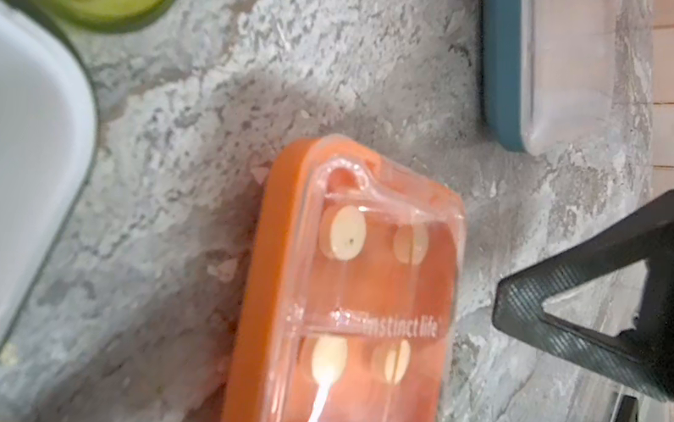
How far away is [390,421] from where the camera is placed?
5.21 inches

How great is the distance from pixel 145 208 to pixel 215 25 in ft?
0.11

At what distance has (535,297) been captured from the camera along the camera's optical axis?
17.1 cm

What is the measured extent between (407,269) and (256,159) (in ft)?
0.14

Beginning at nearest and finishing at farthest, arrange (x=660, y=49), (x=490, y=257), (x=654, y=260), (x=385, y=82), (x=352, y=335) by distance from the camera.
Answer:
(x=352, y=335) → (x=385, y=82) → (x=654, y=260) → (x=490, y=257) → (x=660, y=49)

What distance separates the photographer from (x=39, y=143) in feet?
0.22

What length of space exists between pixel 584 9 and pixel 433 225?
0.13m

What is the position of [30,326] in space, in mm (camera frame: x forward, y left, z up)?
(84, 43, -15)

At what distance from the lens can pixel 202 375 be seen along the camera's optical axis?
0.11 m

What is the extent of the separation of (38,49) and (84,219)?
1.15 inches

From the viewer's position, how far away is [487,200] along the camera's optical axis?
21.0 centimetres

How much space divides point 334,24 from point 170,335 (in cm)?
7.2

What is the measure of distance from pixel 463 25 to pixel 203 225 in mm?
116

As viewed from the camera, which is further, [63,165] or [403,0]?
[403,0]

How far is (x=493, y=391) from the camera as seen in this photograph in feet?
0.75

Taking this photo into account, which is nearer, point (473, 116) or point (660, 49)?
point (473, 116)

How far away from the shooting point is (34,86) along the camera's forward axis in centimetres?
6.7

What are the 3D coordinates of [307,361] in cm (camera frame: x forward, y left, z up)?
(10.9, 0.5, -2.6)

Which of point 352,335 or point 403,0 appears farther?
point 403,0

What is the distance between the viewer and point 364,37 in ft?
0.46

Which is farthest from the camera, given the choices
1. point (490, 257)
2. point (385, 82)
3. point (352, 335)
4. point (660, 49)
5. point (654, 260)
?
point (660, 49)

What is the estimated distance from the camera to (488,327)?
0.720ft

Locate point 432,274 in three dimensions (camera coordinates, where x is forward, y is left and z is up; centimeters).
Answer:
(13.6, -2.3, -1.4)
